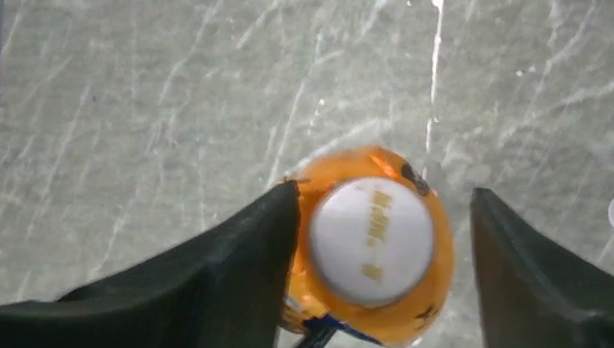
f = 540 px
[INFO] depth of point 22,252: 66.9 cm
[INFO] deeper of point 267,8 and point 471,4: point 267,8
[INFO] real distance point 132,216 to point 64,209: 9.3 cm
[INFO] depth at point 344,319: 15.2 cm
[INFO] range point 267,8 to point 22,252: 40.2 cm
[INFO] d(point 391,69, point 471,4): 8.6 cm
